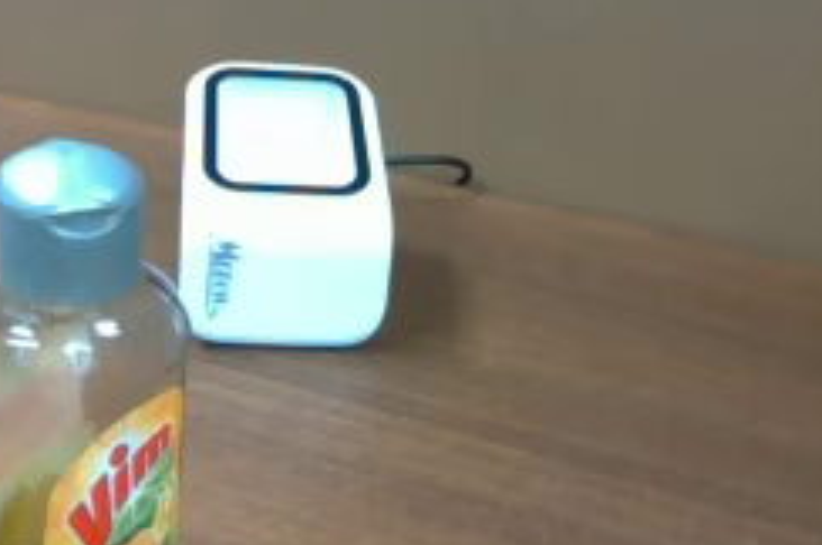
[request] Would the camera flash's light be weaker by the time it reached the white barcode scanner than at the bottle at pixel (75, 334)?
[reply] yes
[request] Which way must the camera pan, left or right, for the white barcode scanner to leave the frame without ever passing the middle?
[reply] right
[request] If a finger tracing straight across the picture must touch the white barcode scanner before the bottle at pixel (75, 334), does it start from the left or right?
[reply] right
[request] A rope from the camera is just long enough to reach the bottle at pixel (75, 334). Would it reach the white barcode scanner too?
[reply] no
